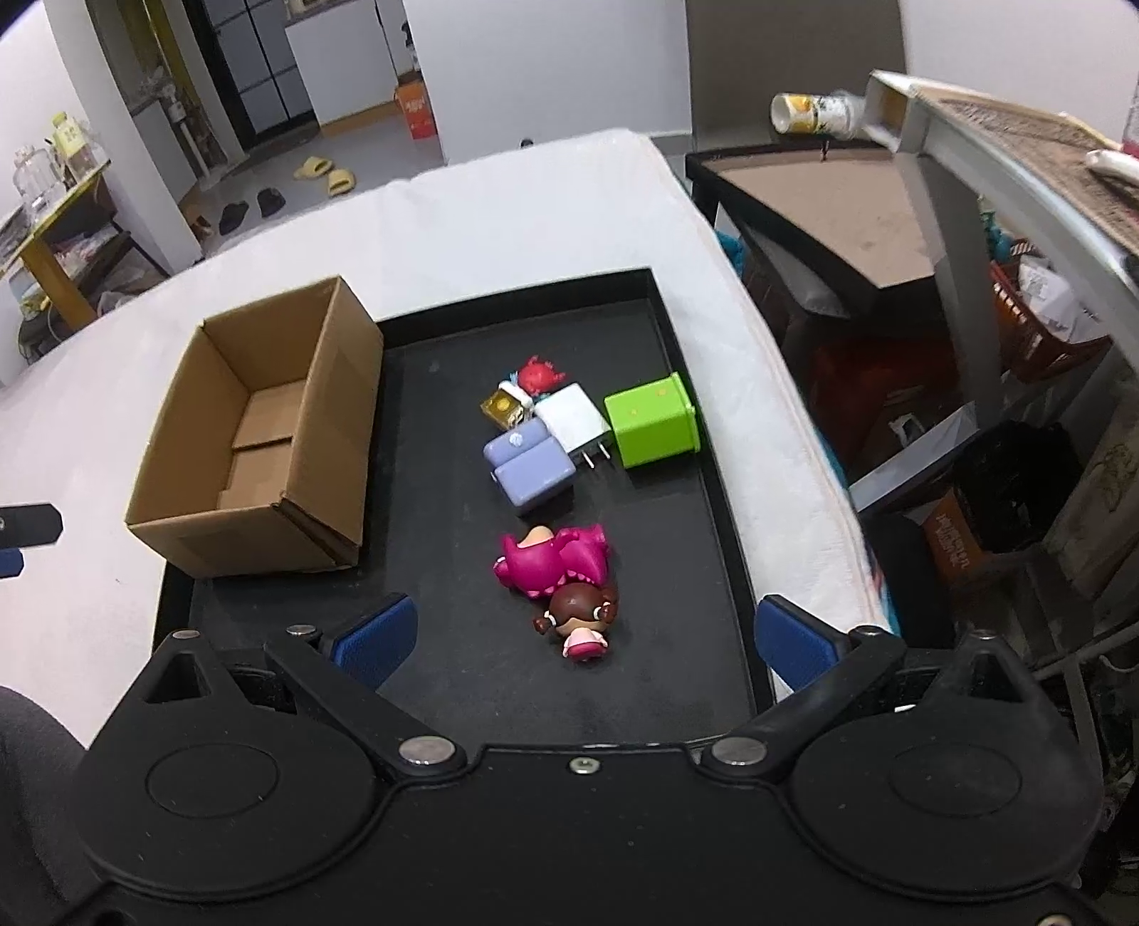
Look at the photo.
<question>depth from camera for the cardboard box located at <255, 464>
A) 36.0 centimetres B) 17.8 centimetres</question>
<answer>A</answer>
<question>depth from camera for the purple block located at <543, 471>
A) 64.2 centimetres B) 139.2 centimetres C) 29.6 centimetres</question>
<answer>C</answer>
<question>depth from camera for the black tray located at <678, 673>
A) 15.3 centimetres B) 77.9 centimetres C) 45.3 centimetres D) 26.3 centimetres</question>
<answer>D</answer>
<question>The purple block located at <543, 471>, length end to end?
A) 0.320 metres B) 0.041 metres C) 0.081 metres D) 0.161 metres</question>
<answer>B</answer>
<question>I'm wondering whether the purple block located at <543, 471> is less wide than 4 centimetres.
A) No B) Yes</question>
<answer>B</answer>
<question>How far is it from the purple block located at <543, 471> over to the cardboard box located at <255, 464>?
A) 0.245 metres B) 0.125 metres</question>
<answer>A</answer>
